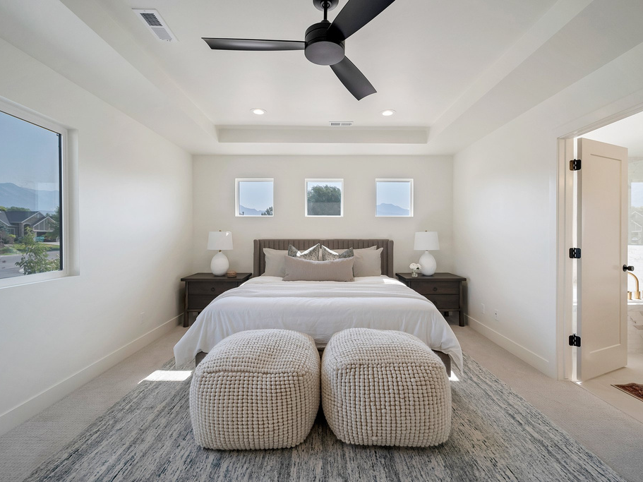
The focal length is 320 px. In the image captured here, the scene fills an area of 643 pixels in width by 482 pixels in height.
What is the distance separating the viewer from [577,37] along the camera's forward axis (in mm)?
1826

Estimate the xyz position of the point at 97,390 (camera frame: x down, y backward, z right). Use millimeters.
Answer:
(1164, -2499, -1737)

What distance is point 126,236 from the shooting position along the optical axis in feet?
10.4

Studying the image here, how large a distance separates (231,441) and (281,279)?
7.59 feet

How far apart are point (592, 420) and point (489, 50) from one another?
2630mm

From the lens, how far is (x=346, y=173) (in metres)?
4.77

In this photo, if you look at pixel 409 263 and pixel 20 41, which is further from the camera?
pixel 409 263

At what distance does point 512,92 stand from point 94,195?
361 centimetres

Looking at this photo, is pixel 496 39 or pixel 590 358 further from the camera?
pixel 590 358

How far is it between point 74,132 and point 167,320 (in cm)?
238

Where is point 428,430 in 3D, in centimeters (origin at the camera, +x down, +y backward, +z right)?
(102, -168, 58)

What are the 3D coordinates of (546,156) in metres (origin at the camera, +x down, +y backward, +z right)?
(-0.74, -2.71, 1.98)

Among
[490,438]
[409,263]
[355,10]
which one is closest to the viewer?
[355,10]

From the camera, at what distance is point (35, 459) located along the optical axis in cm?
173

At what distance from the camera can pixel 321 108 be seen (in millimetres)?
3411

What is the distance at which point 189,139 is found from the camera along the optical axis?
3940mm

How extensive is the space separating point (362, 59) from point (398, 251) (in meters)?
2.92

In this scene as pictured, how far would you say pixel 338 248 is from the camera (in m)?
4.69

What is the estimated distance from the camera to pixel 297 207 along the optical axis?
4.77 m

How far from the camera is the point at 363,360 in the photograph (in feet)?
5.75

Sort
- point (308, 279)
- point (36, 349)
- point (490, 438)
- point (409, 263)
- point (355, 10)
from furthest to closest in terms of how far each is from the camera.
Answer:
point (409, 263)
point (308, 279)
point (36, 349)
point (490, 438)
point (355, 10)

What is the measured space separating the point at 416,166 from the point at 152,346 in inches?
165

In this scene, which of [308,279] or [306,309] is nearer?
[306,309]
